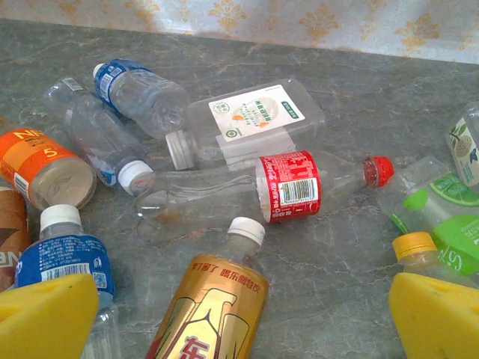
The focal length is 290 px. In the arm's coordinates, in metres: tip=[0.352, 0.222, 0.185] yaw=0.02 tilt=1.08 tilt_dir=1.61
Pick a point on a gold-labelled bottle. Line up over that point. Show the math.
Gold-labelled bottle: pixel (221, 299)
Where the gripper would land: (248, 337)
Offset right in the image ≈ -0.018 m
Offset up in the image ≈ 0.020 m
Image right, in the arm's axes = (cos(yaw), sin(yaw)) = (cos(0.02), sin(0.02)) = (1.000, 0.020)
Image up, in the arm's axes = (-sin(yaw), cos(yaw)) = (-0.020, 1.000)
Move = offset right × image right + offset up × image up = -0.018 × (1.000, 0.020) + 0.020 × (-0.020, 1.000) = (-0.018, 0.020) m
Target = tip + move = (0.352, 0.222) + (-0.018, 0.020) = (0.334, 0.242) m
Length of the move = √((-0.018)² + 0.020²) = 0.027 m
Lined up before the move (within 0.02 m)? 0.027 ≥ 0.02, so no
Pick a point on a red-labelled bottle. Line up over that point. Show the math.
Red-labelled bottle: pixel (288, 188)
Where the gripper would land: (248, 337)
Offset right in the image ≈ 0.035 m
Offset up in the image ≈ 0.111 m
Image right, in the arm's axes = (cos(yaw), sin(yaw)) = (cos(0.02), sin(0.02)) = (1.000, 0.020)
Image up, in the arm's axes = (-sin(yaw), cos(yaw)) = (-0.020, 1.000)
Move = offset right × image right + offset up × image up = 0.035 × (1.000, 0.020) + 0.111 × (-0.020, 1.000) = (0.033, 0.112) m
Target = tip + move = (0.352, 0.222) + (0.033, 0.112) = (0.385, 0.334) m
Length of the move = √(0.033² + 0.112²) = 0.117 m
Lined up before the move (within 0.02 m)? 0.117 ≥ 0.02, so no
